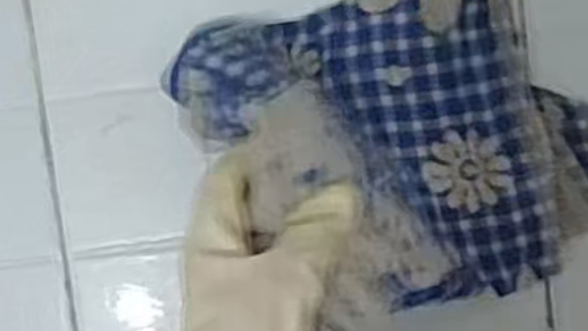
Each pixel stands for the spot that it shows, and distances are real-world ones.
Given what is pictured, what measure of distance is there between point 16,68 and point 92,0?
63 millimetres

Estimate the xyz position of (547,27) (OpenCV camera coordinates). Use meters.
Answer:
(0.162, -0.088, 0.611)

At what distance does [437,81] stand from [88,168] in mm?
223

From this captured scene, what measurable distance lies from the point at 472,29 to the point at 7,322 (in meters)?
0.342

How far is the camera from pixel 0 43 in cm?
57.4

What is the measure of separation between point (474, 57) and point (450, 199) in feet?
0.283

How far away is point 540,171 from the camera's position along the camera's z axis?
0.572m

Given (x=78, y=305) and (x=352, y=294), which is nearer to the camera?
(x=352, y=294)

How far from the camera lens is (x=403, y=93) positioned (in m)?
0.571

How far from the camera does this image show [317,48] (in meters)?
0.565

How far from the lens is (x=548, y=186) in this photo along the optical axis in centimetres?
57.1

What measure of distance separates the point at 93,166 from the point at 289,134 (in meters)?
0.183

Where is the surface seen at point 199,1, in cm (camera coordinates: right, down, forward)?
(-5.9, -10.2, 58.0)

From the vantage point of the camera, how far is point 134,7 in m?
0.576

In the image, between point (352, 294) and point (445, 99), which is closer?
point (352, 294)

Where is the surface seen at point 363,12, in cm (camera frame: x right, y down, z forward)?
(4.2, -9.3, 57.4)

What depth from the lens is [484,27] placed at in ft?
1.868

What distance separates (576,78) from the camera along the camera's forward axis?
2.025 feet

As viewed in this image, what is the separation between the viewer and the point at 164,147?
59.3 centimetres

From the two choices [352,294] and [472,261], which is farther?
[472,261]
